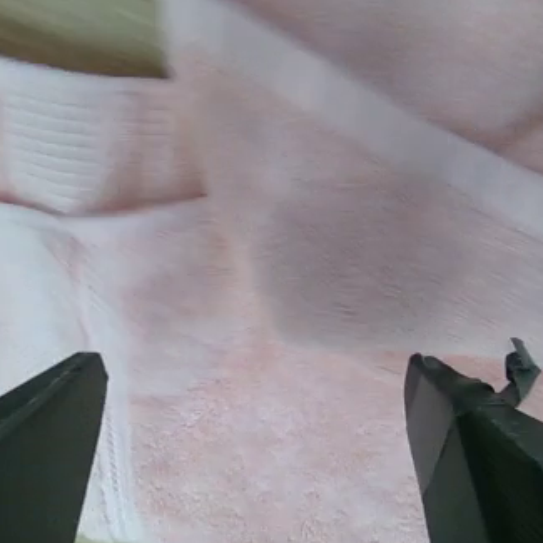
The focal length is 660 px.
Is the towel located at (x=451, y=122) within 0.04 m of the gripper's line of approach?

No.

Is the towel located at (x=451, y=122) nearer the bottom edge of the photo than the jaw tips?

No.

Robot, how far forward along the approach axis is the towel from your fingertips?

0.082 m along the approach axis.

